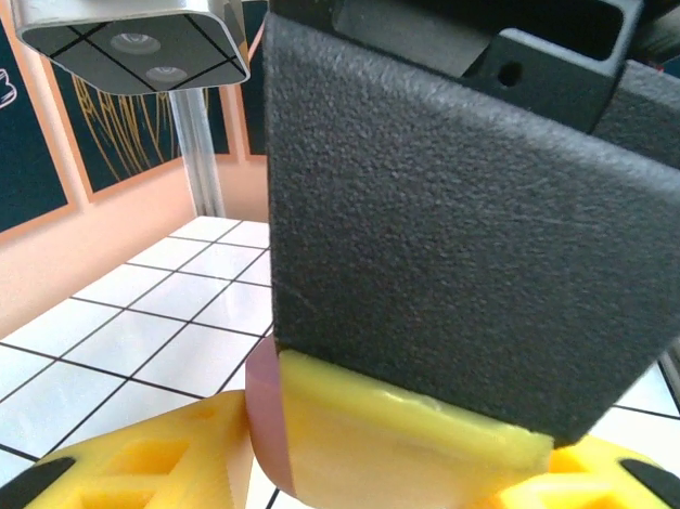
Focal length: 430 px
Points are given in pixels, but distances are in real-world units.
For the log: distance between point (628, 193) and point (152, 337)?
It comes to 52.1 centimeters.

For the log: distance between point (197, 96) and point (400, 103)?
It comes to 80.6 centimeters.

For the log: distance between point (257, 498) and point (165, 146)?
It comes to 61.9 centimeters.

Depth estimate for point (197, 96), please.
About 75.8 centimeters from the camera.

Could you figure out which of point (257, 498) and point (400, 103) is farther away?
Point (257, 498) is deeper.

